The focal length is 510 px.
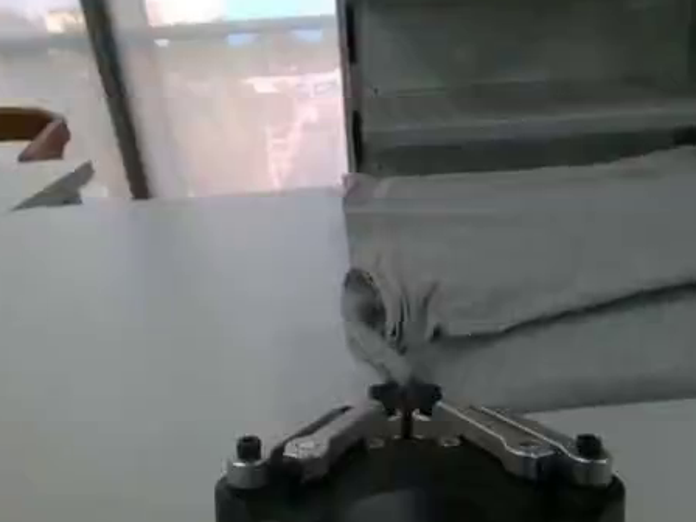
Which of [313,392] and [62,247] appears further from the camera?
[62,247]

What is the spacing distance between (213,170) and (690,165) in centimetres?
142.3

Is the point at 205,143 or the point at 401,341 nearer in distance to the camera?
the point at 401,341

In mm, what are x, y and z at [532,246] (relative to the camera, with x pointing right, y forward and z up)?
(128, 351, 10)

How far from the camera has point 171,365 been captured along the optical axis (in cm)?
26.2

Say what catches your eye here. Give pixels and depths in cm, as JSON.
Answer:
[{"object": "fabric", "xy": [378, 309], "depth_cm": 28.6}]

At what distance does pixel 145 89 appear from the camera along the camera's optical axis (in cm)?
156.6

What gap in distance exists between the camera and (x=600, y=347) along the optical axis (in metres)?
0.249

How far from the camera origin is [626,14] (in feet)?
4.194

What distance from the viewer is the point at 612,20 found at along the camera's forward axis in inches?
50.54

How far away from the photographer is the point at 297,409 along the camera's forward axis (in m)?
0.226

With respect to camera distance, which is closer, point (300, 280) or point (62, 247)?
point (300, 280)

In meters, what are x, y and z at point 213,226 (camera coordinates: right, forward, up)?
(-0.113, 0.439, 0.029)

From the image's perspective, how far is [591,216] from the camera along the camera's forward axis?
1.251 ft

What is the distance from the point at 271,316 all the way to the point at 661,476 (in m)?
0.203

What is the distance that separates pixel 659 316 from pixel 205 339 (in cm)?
24.6

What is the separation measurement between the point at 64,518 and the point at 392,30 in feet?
4.297

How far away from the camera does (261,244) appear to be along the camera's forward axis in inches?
15.51
